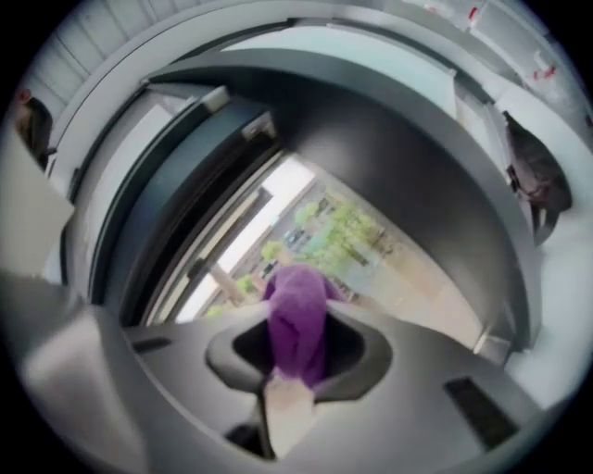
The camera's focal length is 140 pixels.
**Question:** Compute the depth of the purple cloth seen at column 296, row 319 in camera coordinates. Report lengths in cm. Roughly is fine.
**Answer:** Approximately 7 centimetres.

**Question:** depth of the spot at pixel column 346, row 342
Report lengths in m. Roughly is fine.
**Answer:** Approximately 0.06 metres.

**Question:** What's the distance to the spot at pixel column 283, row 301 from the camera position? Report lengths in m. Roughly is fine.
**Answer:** Approximately 0.08 metres.

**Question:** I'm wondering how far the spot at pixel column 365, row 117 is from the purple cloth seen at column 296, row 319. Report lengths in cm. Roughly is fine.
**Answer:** Approximately 15 centimetres.

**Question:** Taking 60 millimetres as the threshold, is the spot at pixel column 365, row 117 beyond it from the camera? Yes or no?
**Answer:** Yes.

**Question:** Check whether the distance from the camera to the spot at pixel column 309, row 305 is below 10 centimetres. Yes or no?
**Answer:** Yes.

